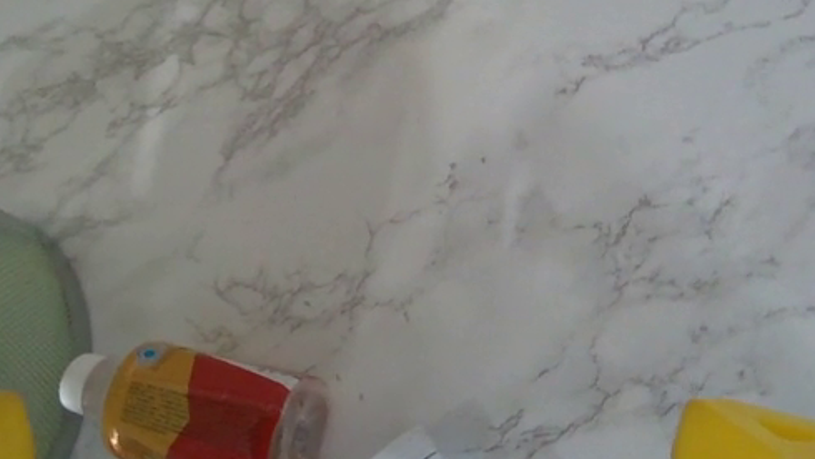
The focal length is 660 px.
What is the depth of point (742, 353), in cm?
27.3
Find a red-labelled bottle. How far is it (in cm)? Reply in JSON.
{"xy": [200, 423], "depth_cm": 28.0}
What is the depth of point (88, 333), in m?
0.378
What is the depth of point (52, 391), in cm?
34.3
